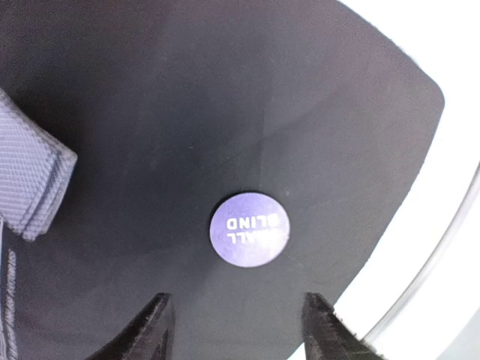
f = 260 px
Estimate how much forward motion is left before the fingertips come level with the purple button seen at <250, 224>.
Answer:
Something like 5.8 centimeters.
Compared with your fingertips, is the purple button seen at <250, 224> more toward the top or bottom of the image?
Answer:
The purple button seen at <250, 224> is nearer the top of the image than the fingertips.
